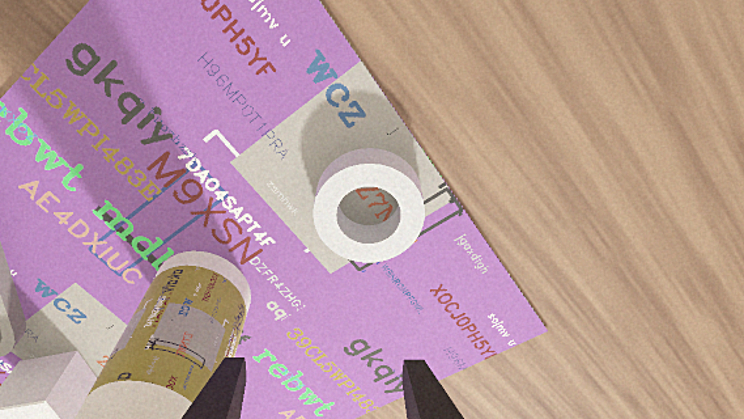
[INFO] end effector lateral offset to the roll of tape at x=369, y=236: right 2 cm
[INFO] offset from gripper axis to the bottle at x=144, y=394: left 7 cm / down 4 cm
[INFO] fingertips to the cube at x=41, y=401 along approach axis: 11 cm
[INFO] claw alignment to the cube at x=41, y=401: left 17 cm / down 11 cm
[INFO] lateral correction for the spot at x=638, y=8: right 13 cm
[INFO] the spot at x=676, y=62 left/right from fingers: right 15 cm
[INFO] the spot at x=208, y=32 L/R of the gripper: left
